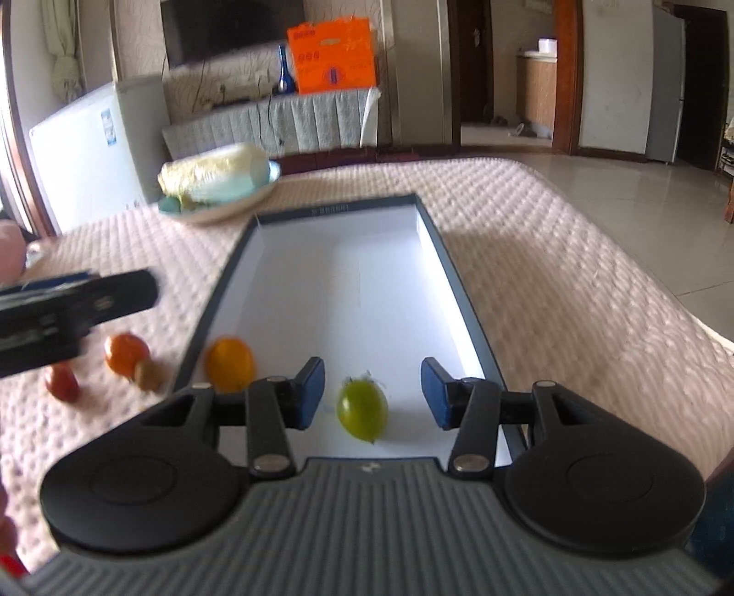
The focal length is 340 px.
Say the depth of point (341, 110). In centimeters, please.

Maybe 156.9 cm.

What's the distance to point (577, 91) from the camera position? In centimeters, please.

About 185.1 cm.

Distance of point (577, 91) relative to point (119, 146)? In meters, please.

Straight line: 2.960 m.

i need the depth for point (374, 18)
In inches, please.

Estimated at 63.2 in.

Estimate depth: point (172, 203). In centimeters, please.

The depth is 46.5 cm.

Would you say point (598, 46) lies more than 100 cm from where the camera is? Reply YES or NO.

YES

